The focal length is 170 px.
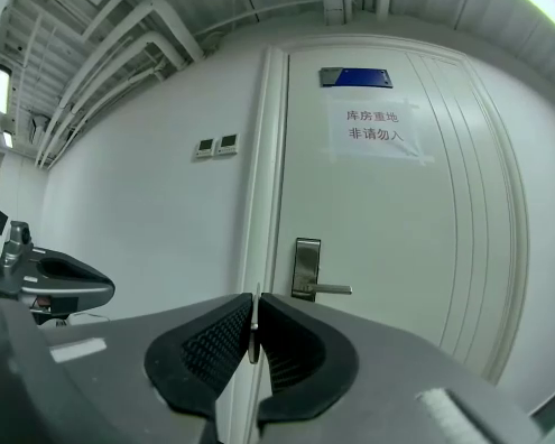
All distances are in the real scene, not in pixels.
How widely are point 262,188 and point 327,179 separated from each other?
0.203 m

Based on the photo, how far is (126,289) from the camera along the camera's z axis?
0.651 m

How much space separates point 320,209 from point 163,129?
901mm

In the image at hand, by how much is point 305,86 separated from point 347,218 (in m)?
0.526

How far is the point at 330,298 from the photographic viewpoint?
45.4 centimetres

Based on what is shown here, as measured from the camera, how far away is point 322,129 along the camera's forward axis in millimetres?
519

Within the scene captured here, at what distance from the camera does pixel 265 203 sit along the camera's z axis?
52.6 centimetres

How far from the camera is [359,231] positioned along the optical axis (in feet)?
1.508

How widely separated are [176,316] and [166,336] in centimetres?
1.6

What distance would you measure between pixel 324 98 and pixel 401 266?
609mm

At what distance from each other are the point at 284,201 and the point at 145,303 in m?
0.776

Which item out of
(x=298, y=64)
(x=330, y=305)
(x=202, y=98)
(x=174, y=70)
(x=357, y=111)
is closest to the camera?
(x=330, y=305)

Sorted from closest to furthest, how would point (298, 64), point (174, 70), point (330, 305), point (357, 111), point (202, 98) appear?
point (330, 305) < point (357, 111) < point (298, 64) < point (202, 98) < point (174, 70)

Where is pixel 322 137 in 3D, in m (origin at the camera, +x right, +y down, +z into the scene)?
(0.151, -0.276, 0.516)

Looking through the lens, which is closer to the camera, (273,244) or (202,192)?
(273,244)

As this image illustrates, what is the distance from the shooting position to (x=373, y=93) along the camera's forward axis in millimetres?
490

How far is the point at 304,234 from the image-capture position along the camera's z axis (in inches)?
19.42

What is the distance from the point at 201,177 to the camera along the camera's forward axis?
61.1cm

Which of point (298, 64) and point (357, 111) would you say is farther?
point (298, 64)

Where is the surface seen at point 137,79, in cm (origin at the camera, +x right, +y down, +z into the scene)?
(-98.7, -104.2, 74.5)

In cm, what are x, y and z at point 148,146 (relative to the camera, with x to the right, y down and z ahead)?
(-71.3, -42.5, 73.9)

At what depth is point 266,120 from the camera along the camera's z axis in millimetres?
556

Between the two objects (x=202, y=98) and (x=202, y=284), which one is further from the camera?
(x=202, y=98)
